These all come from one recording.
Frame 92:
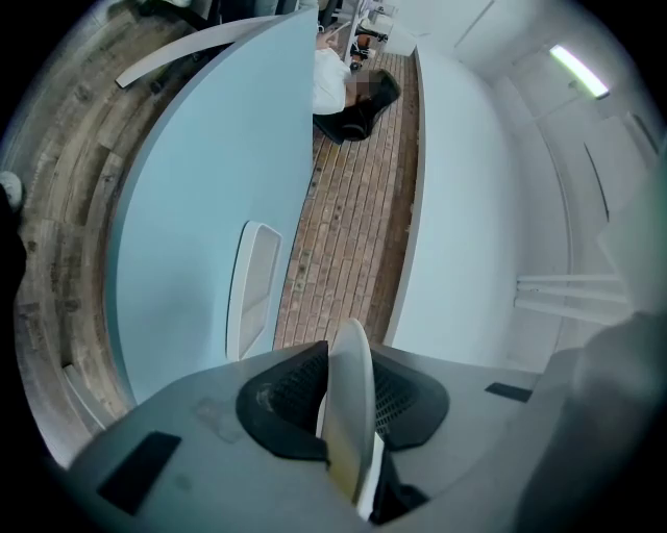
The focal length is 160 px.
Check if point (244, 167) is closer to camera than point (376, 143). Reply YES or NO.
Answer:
YES.
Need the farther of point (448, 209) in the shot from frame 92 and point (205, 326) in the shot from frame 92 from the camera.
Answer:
Point (448, 209) in the shot from frame 92.
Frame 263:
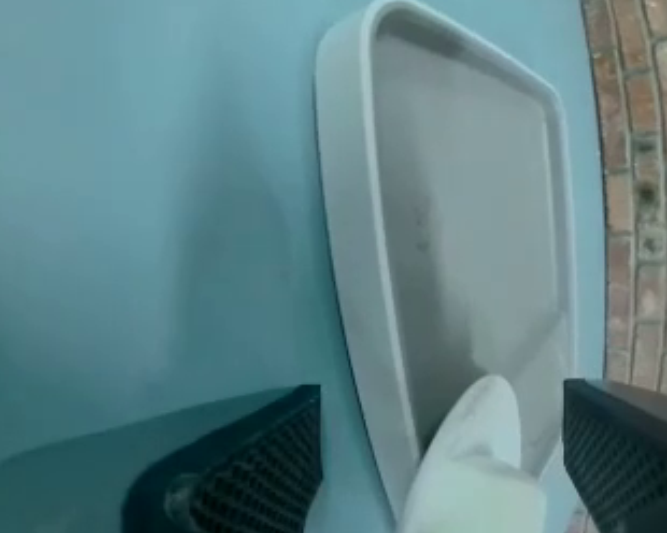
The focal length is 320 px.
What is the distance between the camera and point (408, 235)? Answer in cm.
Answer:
14.2 cm.
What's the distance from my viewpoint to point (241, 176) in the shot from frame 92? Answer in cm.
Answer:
22.0 cm.
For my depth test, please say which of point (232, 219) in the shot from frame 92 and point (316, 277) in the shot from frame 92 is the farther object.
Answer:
Point (316, 277) in the shot from frame 92.
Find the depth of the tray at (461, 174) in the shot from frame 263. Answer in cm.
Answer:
16.0 cm.
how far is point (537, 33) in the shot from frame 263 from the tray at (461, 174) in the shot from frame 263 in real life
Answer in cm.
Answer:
25.9 cm.
